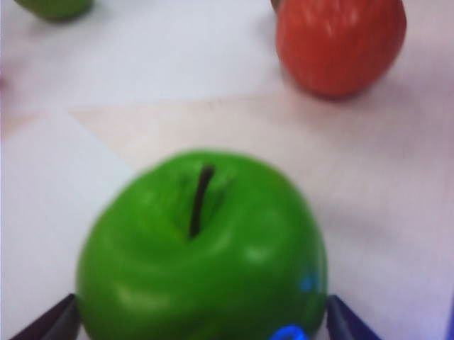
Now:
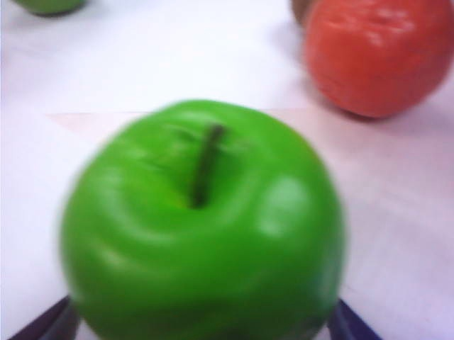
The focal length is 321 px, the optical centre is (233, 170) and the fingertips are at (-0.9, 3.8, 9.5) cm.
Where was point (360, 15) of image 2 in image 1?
[315, 10]
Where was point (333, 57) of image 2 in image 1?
[296, 47]
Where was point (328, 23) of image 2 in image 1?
[292, 18]
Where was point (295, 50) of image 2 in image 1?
[274, 39]
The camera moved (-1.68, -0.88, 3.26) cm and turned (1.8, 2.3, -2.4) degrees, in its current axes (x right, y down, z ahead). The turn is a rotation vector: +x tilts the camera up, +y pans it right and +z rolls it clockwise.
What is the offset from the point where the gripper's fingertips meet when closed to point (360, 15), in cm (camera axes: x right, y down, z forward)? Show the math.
Match in image 1: (315, 10)
Lens distortion: small
Without the rotation = (315, 10) rotated by (-1.8, -2.3, 2.4) degrees = (307, 27)
Shift in x = 307 − 360 = -53 px
Pixels from centre = 307 − 233 = 74 px
Depth = (focal length × move right − pixels from centre × move ahead) ÷ shift = (321 × (-1.68) − 74 × 3.26) ÷ (-53) = (-539.28 − 241.24) ÷ (-53) = -780.52 ÷ (-53) = 14.7 cm
Right of the camera = (x − centre x) × depth ÷ focal length = (360 − 233) × 14.7 ÷ 321 = 5.8 cm
Down from the camera = (y − centre y) × depth ÷ focal length = (15 − 170) × 14.7 ÷ 321 = -7.1 cm
From the fingertips = (right, down, depth) − fingertips = (5.8, -7.1, 14.7) − (-0.9, 3.8, 9.5) = (6.7, -10.9, 5.2) cm
Between the fingers? no
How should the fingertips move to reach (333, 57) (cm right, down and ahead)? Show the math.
Match in image 1: (296, 47)
Lens distortion: small
Without the rotation = (296, 47) rotated by (-1.8, -2.3, 2.4) degrees = (287, 62)
Shift in x = 287 − 333 = -46 px
Pixels from centre = 287 − 233 = 54 px
Depth = (focal length × move right − pixels from centre × move ahead) ÷ shift = (321 × (-1.68) − 54 × 3.26) ÷ (-46) = (-539.28 − 176.04) ÷ (-46) = -715.32 ÷ (-46) = 15.6 cm
Right of the camera = (x − centre x) × depth ÷ focal length = (333 − 233) × 15.6 ÷ 321 = 4.9 cm
Down from the camera = (y − centre y) × depth ÷ focal length = (57 − 170) × 15.6 ÷ 321 = -5.5 cm
From the fingertips = (right, down, depth) − fingertips = (4.9, -5.5, 15.6) − (-0.9, 3.8, 9.5) = (5.8, -9.3, 6.1) cm
Between the fingers? no
